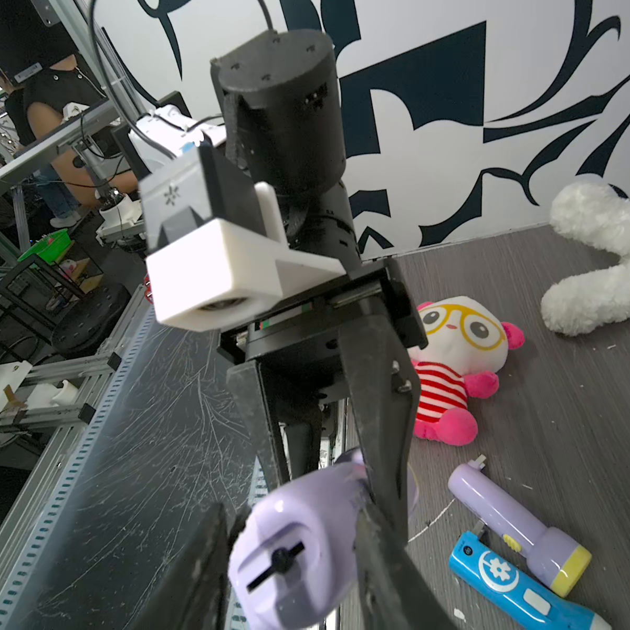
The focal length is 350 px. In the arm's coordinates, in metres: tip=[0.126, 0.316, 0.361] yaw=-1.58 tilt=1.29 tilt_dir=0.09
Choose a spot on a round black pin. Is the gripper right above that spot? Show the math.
Round black pin: pixel (280, 562)
Going straight down, the gripper lands at: (320, 539)
Offset right in the image: about -0.012 m
Offset up in the image: about -0.004 m
Image right, in the arm's axes = (cos(yaw), sin(yaw)) = (cos(-1.58), sin(-1.58)) = (-0.009, -1.000)
Image up, in the arm's axes = (-sin(yaw), cos(yaw)) = (1.000, -0.009)
Move = offset right * image right + offset up * image up = -0.012 * (-0.009, -1.000) + (-0.004) * (1.000, -0.009) = (-0.004, 0.012) m
Goal = tip + move = (0.126, 0.316) + (-0.004, 0.012) = (0.122, 0.328) m
Distance to move = sqrt((-0.004)^2 + 0.012^2) = 0.013 m
Lined up (within 0.02 m)? 0.013 < 0.02, so yes
